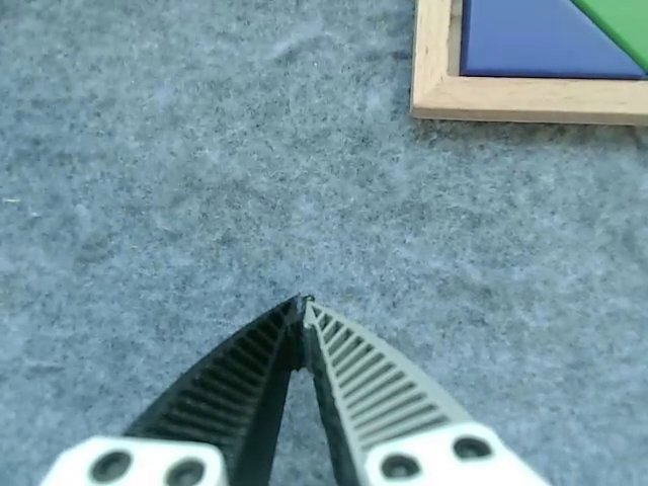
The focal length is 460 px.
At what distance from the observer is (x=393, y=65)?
0.139m

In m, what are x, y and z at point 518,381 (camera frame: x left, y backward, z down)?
(-0.055, -0.129, 0.039)

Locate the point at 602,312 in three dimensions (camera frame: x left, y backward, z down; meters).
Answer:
(-0.078, -0.129, 0.019)

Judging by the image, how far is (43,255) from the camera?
14.4 centimetres

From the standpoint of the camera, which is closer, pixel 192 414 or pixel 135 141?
pixel 192 414

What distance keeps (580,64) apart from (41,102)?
16.3 centimetres

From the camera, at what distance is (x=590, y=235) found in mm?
130

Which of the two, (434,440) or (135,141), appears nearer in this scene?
(434,440)

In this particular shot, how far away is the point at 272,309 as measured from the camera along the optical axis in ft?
0.406

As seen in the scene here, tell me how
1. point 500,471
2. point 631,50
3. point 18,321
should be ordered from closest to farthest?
point 500,471 → point 631,50 → point 18,321

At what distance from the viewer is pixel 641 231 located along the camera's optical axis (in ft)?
0.424

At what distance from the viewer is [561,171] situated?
132mm

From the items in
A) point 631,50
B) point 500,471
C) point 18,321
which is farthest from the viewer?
point 18,321

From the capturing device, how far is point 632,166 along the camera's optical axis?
0.131 m

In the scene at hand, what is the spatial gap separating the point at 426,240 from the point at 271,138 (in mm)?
56

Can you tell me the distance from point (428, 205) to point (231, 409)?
0.261 feet

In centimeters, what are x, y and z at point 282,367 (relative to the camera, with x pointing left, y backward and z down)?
(1.0, -11.1, 3.0)

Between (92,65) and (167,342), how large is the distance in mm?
91

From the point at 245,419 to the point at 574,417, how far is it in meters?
0.094

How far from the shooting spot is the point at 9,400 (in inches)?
5.59

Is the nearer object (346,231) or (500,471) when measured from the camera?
(500,471)

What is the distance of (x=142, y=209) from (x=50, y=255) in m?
0.033

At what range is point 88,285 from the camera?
0.142m
